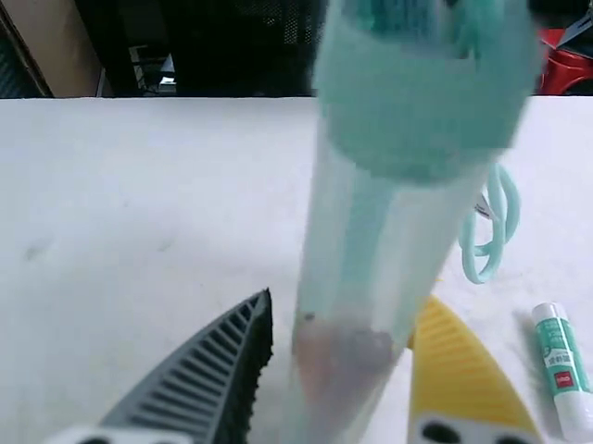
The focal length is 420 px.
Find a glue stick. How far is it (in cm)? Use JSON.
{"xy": [561, 362], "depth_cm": 23.8}
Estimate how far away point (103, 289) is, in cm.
27.3
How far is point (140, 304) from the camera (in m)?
0.27
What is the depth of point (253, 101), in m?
0.46
